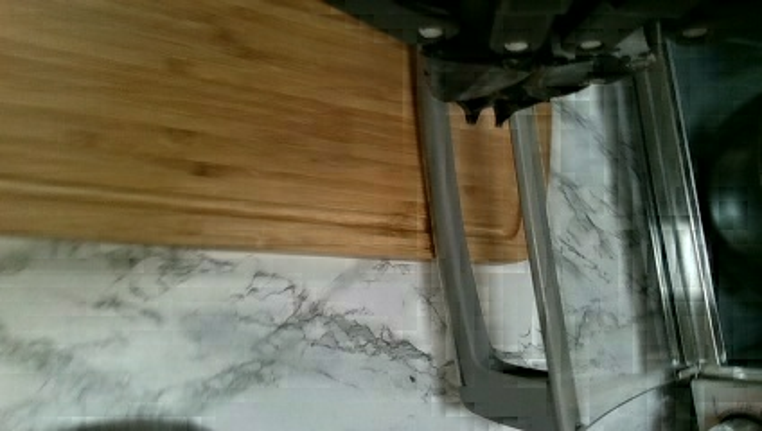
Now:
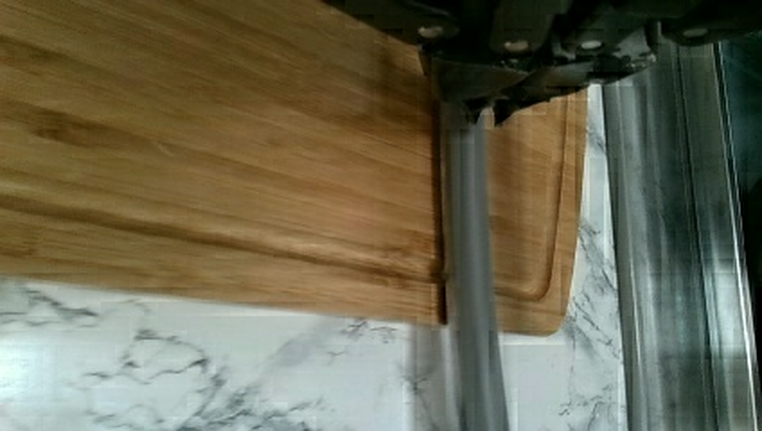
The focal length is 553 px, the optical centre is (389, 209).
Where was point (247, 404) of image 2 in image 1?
[319, 310]
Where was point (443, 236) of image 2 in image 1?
[428, 202]
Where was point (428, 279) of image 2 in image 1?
[423, 230]
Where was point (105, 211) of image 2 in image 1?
[230, 209]
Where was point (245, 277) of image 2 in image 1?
[306, 237]
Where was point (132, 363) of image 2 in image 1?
[254, 289]
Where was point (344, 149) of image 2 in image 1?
[358, 157]
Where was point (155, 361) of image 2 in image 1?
[266, 288]
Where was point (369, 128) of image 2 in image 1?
[373, 141]
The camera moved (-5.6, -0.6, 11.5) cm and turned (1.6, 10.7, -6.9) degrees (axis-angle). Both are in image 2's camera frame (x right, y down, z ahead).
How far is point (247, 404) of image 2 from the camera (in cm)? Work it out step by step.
In image 1: (319, 310)
Lens distortion: small
Without the rotation = (319, 310) rotated by (-1.6, -10.7, 6.9) degrees = (196, 315)
Shift in y = 315 − 404 = -89 px
Pixels from centre = 315 − 209 = 106 px
Depth = (focal length × move down − pixels from centre × move ahead) / shift = (553 × (-0.6) − 106 × 11.5) / (-89) = (-331.8 − 1219) / (-89) = -1550.8 / (-89) = 17.4 cm
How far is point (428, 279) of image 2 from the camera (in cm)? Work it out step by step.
In image 1: (423, 230)
Lens distortion: small
Without the rotation = (423, 230) rotated by (-1.6, -10.7, 6.9) degrees = (316, 243)
Shift in x = 316 − 428 = -112 px
Pixels from centre = 316 − 389 = -73 px
Depth = (focal length × move right − pixels from centre × move ahead) / shift = (553 × (-5.6) − (-73) × 11.5) / (-112) = (-3096.8 − (-839.5)) / (-112) = -2257.3 / (-112) = 20.2 cm
